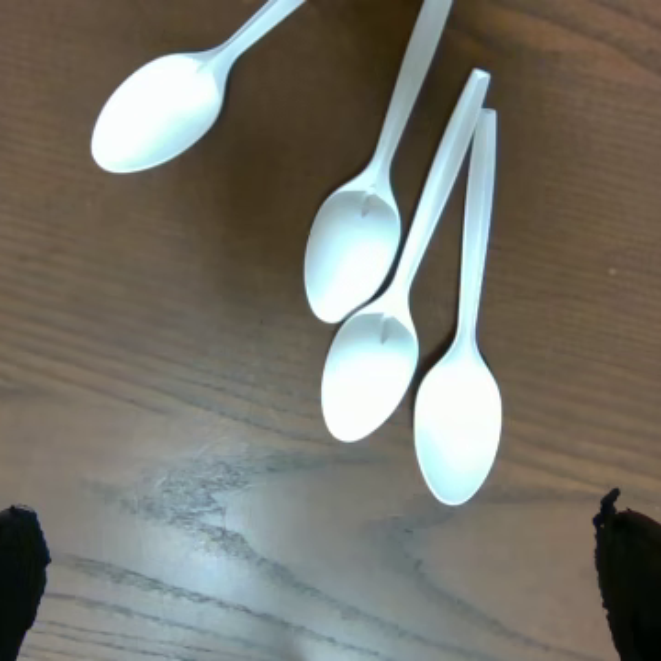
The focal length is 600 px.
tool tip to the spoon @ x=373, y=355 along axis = 0.154 meters.
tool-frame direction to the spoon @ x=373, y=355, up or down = Down.
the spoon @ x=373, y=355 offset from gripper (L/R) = Right by 0.026 meters.
